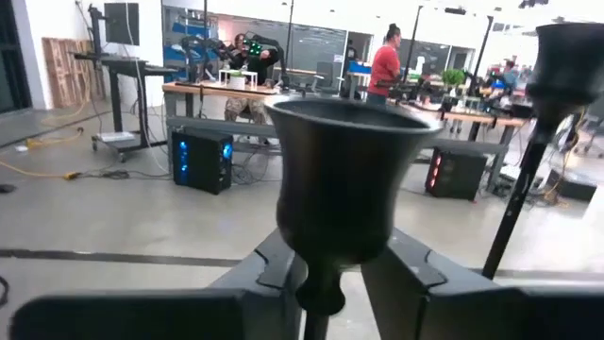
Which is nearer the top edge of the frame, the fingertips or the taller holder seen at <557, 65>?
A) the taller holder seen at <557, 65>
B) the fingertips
A)
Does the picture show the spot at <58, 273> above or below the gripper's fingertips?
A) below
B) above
A)
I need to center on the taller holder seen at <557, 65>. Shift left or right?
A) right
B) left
A)
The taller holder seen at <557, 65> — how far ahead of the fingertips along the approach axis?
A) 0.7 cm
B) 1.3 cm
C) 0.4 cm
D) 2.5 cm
D)
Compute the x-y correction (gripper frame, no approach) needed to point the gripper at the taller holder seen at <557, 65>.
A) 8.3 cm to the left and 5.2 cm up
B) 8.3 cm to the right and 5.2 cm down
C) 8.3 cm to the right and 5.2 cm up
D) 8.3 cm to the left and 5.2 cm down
C)
